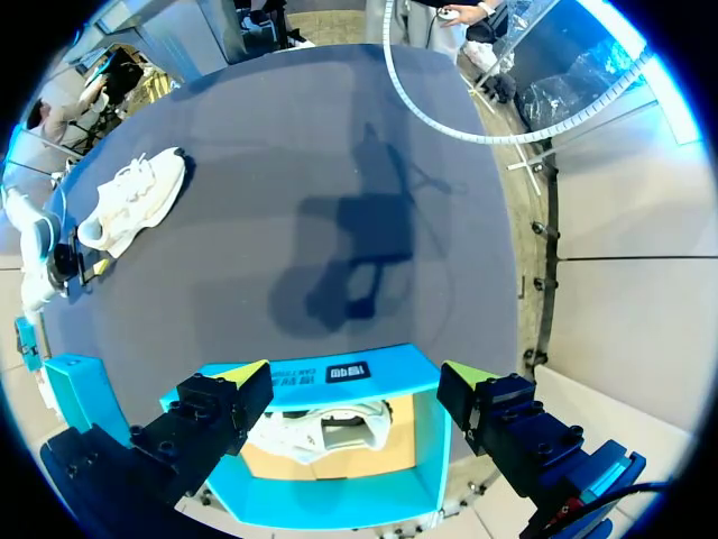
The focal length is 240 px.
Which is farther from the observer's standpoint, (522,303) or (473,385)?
(522,303)

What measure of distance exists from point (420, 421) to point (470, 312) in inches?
8.23

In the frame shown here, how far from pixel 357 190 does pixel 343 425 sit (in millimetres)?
364

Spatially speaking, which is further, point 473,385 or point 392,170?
point 392,170

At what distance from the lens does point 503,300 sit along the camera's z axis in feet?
1.258

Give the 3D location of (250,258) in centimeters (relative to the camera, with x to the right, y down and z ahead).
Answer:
(-16.7, -2.5, 34.5)

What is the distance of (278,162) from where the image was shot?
0.345m

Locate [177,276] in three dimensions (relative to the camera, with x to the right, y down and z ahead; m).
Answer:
(-0.318, 0.004, 0.333)

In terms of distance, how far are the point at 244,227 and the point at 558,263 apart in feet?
5.438

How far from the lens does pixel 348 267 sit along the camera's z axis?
358mm

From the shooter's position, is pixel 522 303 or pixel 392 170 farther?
pixel 522 303

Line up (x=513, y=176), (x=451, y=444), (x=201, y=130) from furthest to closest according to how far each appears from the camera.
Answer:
(x=513, y=176)
(x=451, y=444)
(x=201, y=130)

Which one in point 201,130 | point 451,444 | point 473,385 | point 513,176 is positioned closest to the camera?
point 473,385

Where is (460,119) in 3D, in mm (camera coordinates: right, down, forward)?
(208, -313, 372)

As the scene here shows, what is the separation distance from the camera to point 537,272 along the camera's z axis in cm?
124.5

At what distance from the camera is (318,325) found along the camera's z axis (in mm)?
355

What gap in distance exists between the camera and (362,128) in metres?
0.356

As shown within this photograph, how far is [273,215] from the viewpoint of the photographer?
1.137 ft

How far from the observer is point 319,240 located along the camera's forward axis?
353mm

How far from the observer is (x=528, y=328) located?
1.242 m

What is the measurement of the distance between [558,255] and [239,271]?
1.671 meters

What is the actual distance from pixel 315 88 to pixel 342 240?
0.311m

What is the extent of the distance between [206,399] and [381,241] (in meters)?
0.327
